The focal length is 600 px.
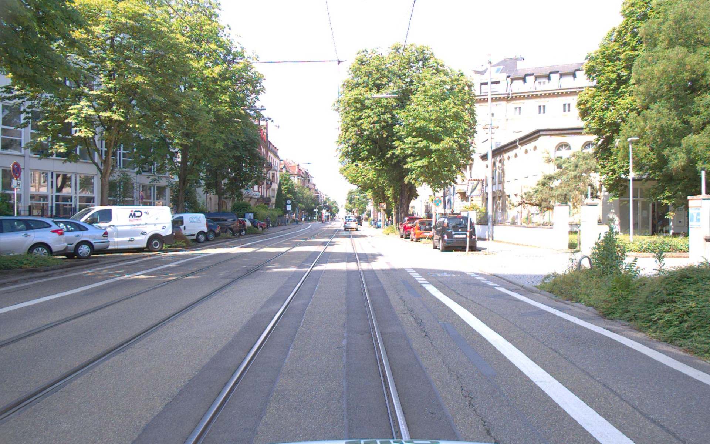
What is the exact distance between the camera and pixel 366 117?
48606 millimetres

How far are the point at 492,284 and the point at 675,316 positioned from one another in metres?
6.51

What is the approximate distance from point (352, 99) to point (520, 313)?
40482 millimetres

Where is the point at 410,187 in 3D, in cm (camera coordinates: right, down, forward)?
(460, -276, 5559)

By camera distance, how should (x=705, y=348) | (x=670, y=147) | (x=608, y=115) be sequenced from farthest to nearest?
(x=608, y=115) > (x=670, y=147) > (x=705, y=348)

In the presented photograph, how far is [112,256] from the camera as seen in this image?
75.3 ft

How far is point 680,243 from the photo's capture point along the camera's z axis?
16.5 metres

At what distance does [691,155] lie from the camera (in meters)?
25.9

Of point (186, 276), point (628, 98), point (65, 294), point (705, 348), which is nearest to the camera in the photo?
point (705, 348)

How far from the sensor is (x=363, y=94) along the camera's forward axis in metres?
48.9

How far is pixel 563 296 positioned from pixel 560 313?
8.31 feet

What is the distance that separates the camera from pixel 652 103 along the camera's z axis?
28.8 meters

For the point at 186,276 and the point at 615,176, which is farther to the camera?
the point at 615,176

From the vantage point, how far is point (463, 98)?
5408 cm

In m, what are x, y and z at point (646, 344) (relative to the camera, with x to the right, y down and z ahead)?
(3.63, 1.52, 7.59)

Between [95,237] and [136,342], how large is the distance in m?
17.1

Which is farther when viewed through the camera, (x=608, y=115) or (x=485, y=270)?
(x=608, y=115)

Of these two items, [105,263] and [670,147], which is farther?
[670,147]

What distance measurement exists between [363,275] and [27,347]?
9.37 m

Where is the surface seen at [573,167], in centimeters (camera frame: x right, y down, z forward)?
(1414, -324, 3966)

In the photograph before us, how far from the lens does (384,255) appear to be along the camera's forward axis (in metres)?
23.4

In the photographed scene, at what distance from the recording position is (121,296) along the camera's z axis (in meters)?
11.3

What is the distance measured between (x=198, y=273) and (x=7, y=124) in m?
28.2
